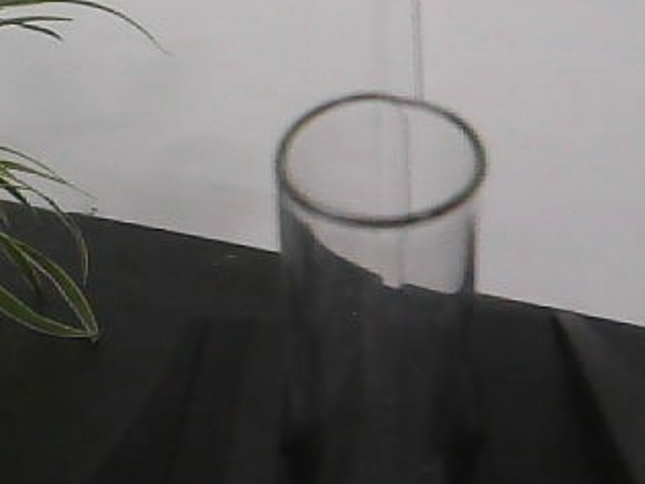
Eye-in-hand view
Which one's further back, the surface at (217, 66) or the surface at (488, 54)?
The surface at (217, 66) sits farther back.
What's the distance from my viewpoint to the surface at (37, 58)?
It's roughly 1090 mm from the lens.
I need to know which is nearer the camera, the surface at (123, 121) or the surface at (221, 423).
I'd say the surface at (221, 423).
Give the depth of the surface at (643, 72) relative to the camera.
I'd say 759 mm.
Please report the distance between the lens and the surface at (313, 327).
I'd say 98 mm.
Please give distance of the surface at (37, 58) from the surface at (643, 72).
The distance is about 650 mm.
distance from the surface at (221, 423) to the surface at (123, 121)?
About 994 mm, straight-line.
